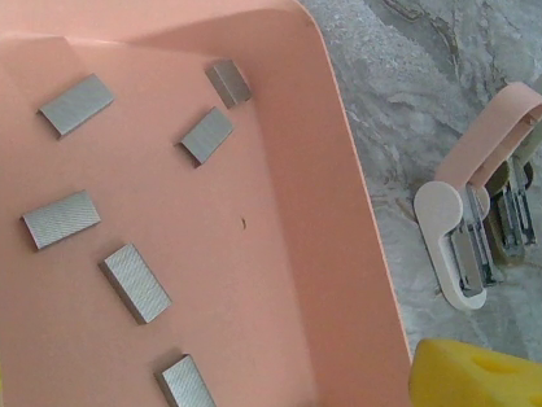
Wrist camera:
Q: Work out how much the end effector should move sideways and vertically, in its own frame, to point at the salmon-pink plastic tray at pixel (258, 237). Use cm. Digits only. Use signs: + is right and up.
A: 2, -4
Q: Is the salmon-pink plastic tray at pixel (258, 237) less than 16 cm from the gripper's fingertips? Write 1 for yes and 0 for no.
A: 1
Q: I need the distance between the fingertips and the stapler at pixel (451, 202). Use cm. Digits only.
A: 20
